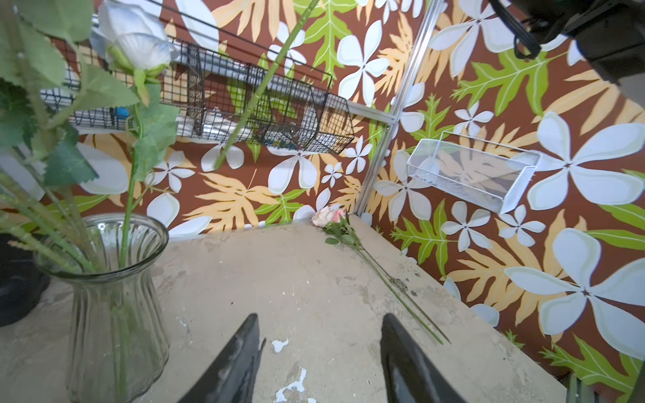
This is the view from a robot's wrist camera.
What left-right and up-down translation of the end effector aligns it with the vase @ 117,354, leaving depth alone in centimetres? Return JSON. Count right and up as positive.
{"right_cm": -22.6, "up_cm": -16.9}
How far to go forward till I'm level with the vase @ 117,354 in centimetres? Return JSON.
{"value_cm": 8.8}
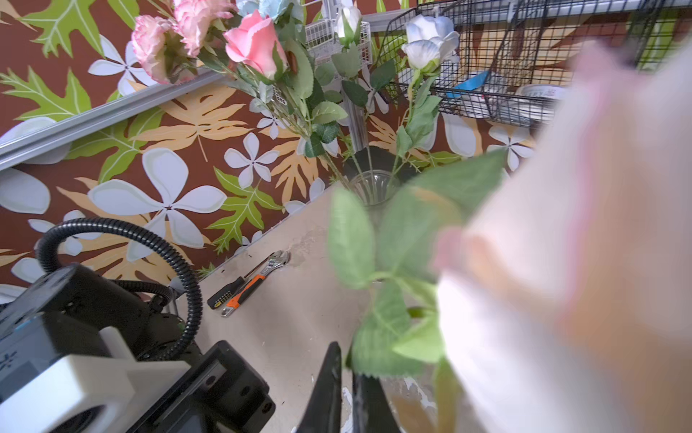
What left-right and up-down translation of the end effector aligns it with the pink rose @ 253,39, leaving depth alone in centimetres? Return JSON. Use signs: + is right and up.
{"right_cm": -8.9, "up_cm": 12.5}
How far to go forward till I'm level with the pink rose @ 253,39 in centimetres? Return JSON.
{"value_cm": 21.2}
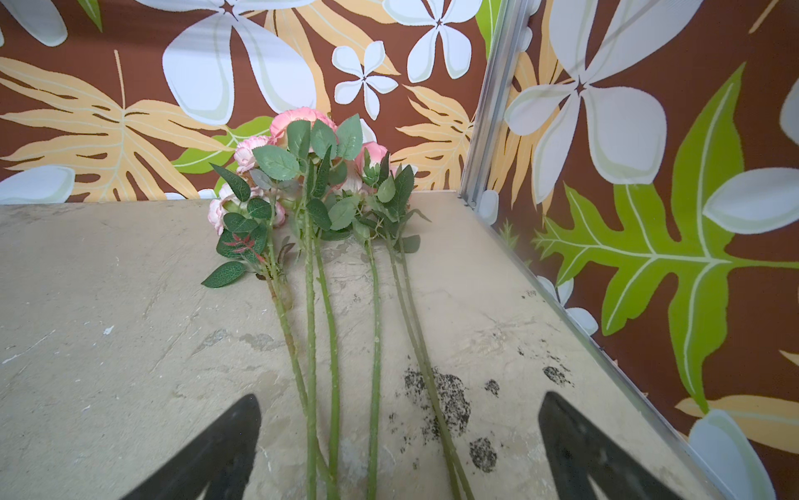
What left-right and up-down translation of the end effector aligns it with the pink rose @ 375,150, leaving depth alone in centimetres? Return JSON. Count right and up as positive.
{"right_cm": -3.4, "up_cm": 2.9}
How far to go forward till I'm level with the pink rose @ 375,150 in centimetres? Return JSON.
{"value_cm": 34.3}
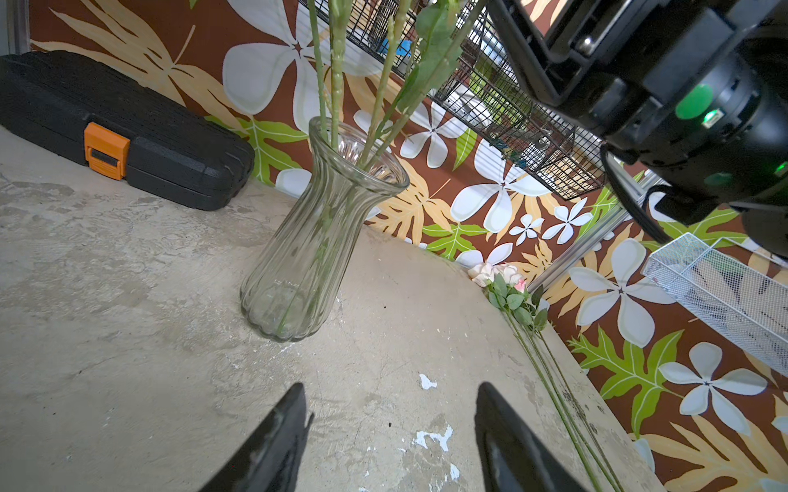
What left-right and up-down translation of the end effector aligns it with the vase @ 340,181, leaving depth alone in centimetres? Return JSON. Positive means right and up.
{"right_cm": -3.9, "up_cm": 3.2}
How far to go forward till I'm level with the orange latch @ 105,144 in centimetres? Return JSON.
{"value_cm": 26.1}
